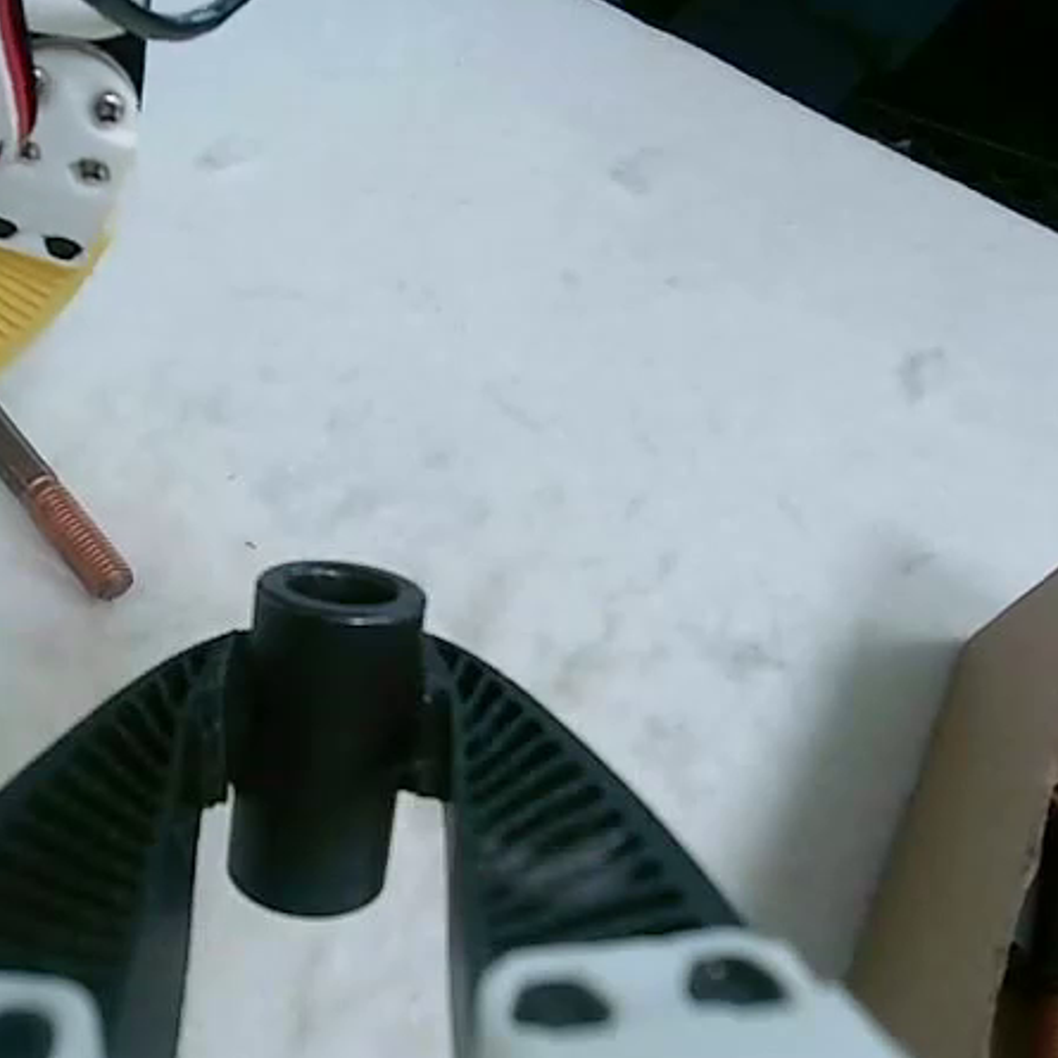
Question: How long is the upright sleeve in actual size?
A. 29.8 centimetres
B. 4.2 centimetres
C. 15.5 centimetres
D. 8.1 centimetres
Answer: B. 4.2 centimetres

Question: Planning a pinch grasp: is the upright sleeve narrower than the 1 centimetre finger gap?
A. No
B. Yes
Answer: A. No

